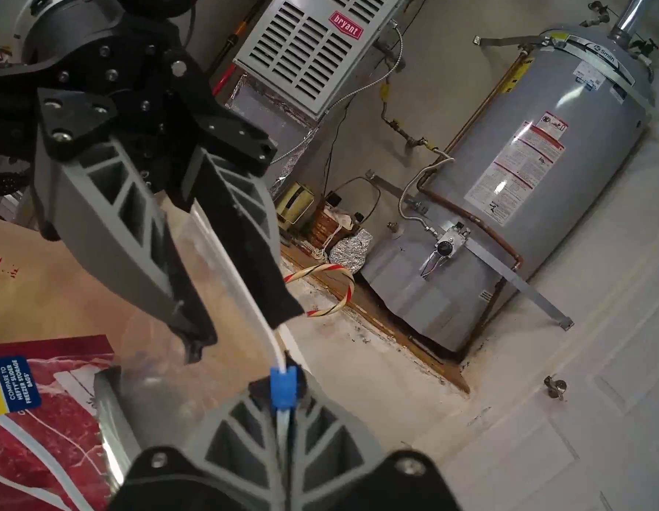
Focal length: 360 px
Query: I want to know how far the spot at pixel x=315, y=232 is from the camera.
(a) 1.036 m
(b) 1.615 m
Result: (b) 1.615 m
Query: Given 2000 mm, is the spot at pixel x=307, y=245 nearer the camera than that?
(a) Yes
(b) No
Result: (a) Yes
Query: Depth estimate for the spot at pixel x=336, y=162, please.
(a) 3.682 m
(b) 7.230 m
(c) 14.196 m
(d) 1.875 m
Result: (d) 1.875 m
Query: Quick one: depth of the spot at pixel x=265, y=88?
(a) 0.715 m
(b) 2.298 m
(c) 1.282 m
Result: (c) 1.282 m
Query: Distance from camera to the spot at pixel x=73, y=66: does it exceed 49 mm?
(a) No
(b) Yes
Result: (b) Yes
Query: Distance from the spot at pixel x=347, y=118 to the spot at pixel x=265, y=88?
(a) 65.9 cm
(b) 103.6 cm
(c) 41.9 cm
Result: (a) 65.9 cm
